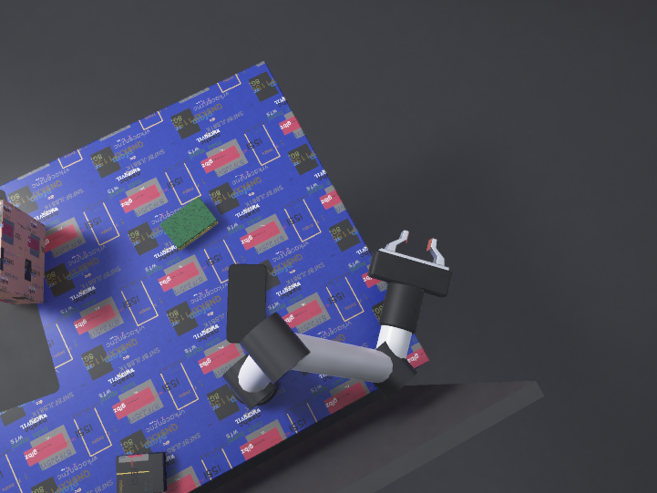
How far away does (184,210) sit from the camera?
1.38m

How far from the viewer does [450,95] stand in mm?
2162

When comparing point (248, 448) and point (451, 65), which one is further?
point (451, 65)

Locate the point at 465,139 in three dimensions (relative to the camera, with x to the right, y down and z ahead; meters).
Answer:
(0.410, -0.320, 2.135)

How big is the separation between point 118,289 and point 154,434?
282 millimetres

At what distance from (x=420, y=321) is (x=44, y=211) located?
1.07 m

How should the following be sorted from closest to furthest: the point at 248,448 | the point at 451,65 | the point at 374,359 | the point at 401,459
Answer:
the point at 401,459
the point at 374,359
the point at 248,448
the point at 451,65

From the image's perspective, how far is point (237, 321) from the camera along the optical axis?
53.54 inches

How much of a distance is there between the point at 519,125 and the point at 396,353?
3.845ft

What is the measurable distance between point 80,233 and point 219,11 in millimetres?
1075

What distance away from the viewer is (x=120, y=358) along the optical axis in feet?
4.42

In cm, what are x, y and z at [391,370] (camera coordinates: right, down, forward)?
(10.6, 20.9, 120.6)

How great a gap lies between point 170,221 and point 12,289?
0.31 metres

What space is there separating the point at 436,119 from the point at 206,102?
2.962 ft

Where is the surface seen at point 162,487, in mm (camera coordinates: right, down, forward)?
(-297, 432, 1277)

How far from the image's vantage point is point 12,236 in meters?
1.23

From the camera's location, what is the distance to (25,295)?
1278 mm

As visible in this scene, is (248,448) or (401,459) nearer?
(401,459)

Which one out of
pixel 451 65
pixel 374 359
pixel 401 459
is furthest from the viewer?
pixel 451 65

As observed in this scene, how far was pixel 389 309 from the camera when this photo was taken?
123.6cm

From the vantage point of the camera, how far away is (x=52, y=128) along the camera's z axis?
2101 millimetres

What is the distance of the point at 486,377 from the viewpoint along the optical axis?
199.9 cm

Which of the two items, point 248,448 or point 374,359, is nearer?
point 374,359
